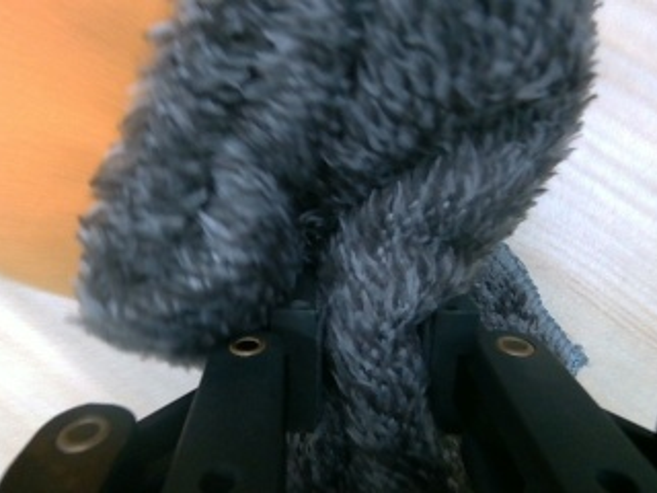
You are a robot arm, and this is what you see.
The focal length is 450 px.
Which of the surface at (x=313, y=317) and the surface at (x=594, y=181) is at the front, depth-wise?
surface at (x=313, y=317)
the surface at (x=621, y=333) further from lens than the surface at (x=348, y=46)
Yes.
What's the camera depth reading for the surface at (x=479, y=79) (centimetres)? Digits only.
7.2
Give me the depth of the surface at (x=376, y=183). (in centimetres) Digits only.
7.9
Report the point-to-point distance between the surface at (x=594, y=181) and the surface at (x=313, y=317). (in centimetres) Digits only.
11.8
